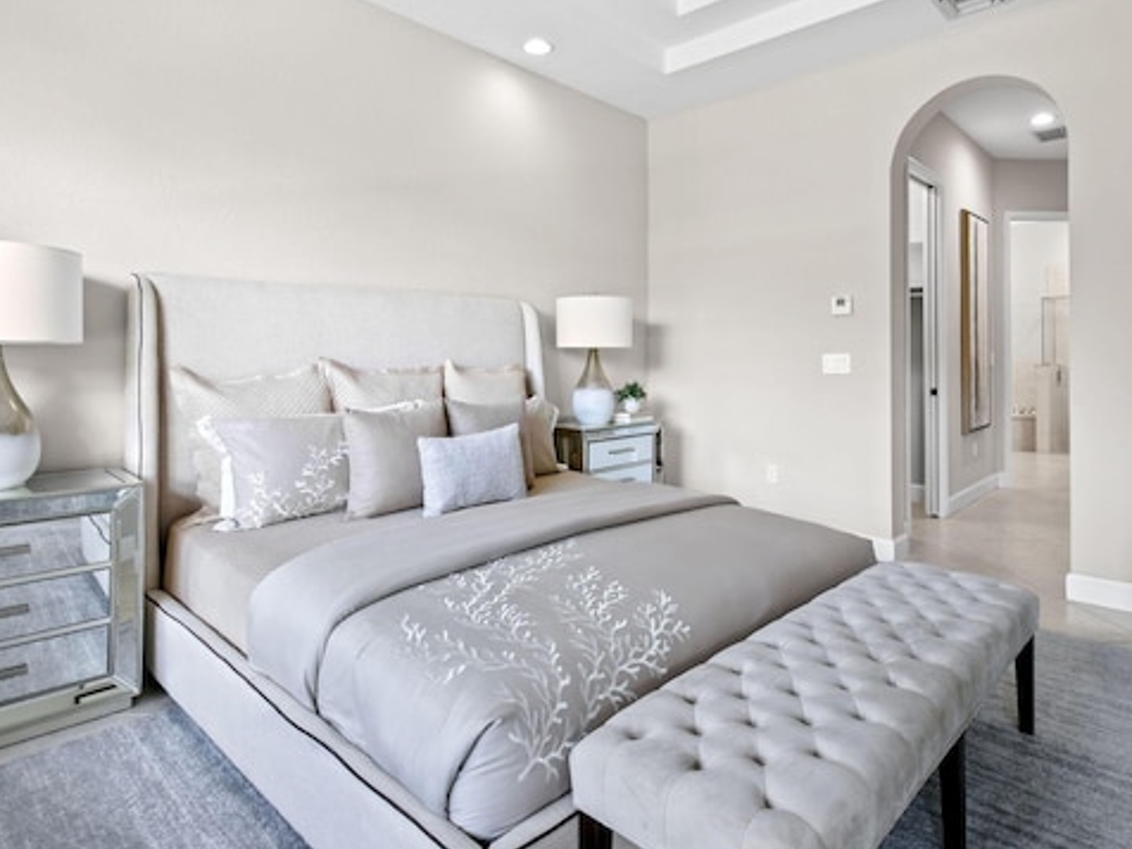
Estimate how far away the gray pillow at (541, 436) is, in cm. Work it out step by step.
Edge pixels: (541, 397), (546, 474)
Real size ≈ 35.6 cm
Size in pixels = √((546 − 541)² + (474 − 397)²) = 77 px
Focal length ≈ 680 px
Depth = focal length × real size / size in pixels = 680 × 35.6 / 77 = 314.4 cm
